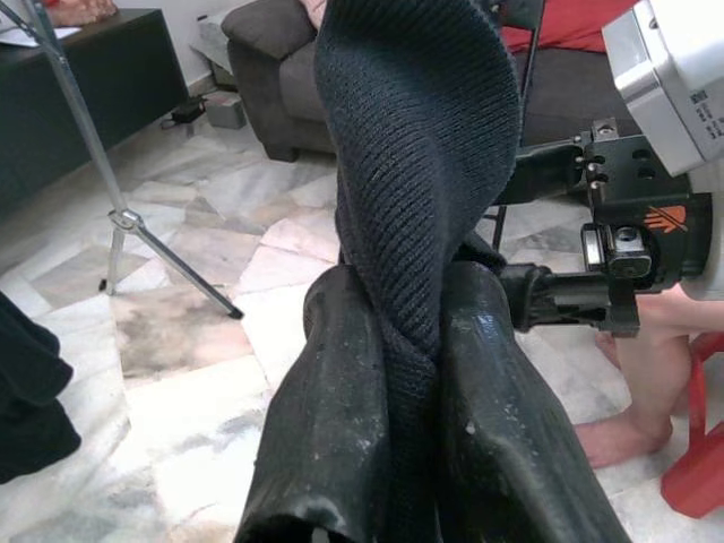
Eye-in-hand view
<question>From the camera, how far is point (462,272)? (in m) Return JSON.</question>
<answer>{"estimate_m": 0.080}</answer>
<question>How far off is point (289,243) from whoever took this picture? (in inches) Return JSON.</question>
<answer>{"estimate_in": 55.4}</answer>
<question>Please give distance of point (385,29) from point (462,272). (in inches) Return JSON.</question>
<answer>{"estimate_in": 1.7}</answer>
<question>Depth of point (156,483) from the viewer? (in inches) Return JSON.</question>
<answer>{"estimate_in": 35.0}</answer>
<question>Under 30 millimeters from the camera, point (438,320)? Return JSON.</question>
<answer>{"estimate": false}</answer>
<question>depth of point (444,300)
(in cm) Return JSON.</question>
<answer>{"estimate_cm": 7.4}</answer>
